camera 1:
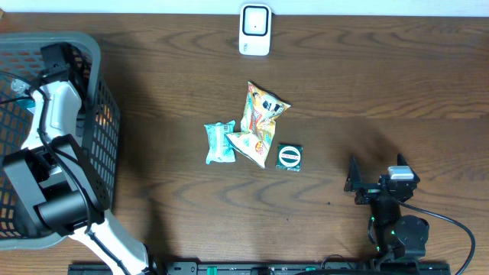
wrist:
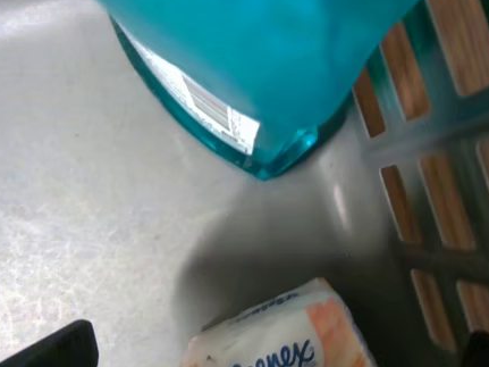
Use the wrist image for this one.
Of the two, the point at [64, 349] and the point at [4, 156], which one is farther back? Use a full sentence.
Of the point at [64, 349] and the point at [4, 156], the more remote from the camera is the point at [4, 156].
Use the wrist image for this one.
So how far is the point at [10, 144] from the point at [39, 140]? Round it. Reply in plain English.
Straight-line distance, the point at [10, 144] to the point at [39, 140]: 1 centimeter.
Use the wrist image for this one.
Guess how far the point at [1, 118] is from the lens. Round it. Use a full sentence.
The distance from the camera to the point at [1, 118] is 14 centimeters.
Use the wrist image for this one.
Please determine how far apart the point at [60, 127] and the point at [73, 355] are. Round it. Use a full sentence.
Between the point at [60, 127] and the point at [73, 355], the distance is 9 centimeters.
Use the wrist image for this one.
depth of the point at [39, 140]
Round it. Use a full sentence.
Along the camera's viewing axis, the point at [39, 140] is 14 centimeters out.
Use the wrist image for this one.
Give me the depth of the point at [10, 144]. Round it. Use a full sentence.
In camera coordinates, the point at [10, 144] has a depth of 14 centimeters.
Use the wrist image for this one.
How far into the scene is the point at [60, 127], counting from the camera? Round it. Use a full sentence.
The camera depth at the point at [60, 127] is 14 centimeters.
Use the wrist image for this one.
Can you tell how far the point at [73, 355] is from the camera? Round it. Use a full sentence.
The distance between the lens and the point at [73, 355] is 8 centimeters.
